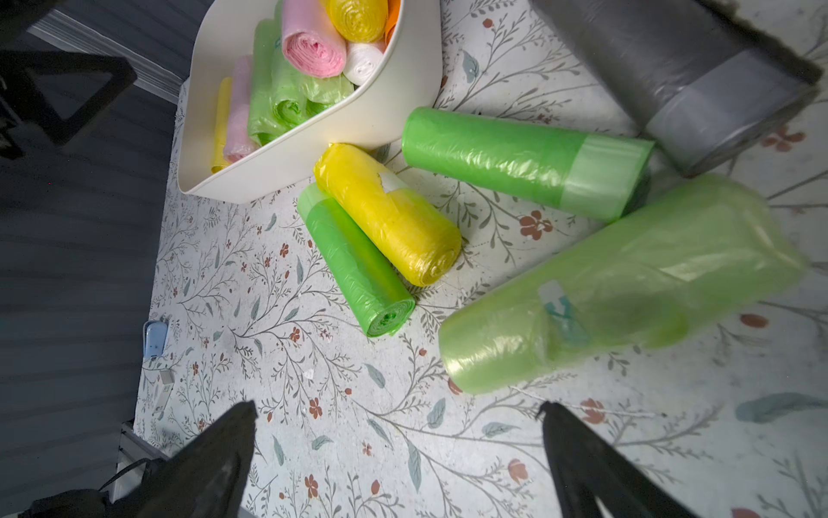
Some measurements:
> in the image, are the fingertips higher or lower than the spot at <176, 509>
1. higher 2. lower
1.
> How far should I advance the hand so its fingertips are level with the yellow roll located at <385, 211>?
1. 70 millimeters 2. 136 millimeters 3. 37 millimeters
2.
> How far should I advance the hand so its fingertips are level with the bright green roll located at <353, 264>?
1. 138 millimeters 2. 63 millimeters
1.
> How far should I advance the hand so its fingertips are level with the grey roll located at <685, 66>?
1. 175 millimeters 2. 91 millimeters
2.
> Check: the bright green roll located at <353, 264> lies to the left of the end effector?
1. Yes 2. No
1.
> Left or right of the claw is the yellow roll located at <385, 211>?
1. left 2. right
1.
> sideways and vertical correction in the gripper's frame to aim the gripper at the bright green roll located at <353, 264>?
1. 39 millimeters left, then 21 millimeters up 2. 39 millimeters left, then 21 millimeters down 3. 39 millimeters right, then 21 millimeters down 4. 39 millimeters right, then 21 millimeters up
2.
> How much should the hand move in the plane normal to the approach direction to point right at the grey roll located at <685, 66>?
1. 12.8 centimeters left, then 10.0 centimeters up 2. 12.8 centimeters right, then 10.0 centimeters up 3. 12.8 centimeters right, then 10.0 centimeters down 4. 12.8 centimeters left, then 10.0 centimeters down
2.
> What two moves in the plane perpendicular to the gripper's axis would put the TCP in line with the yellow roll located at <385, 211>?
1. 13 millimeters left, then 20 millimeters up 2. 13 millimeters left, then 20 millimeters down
1.
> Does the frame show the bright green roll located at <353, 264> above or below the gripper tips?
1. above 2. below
1.
